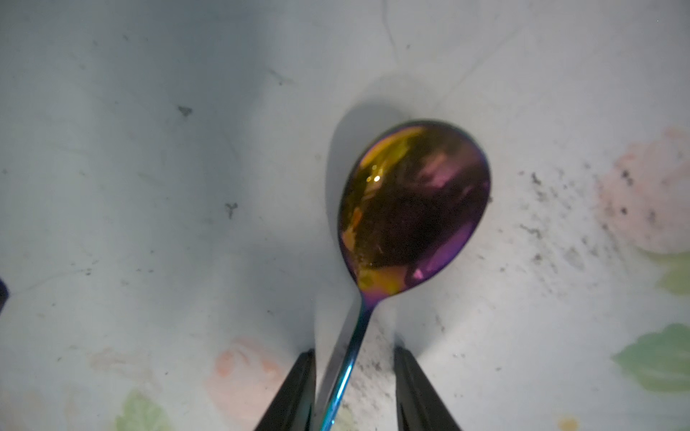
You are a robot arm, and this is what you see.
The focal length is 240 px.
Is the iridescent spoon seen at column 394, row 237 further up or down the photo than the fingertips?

Up.

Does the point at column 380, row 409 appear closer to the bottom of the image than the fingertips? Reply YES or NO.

YES.

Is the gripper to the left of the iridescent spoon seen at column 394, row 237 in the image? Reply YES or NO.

YES.

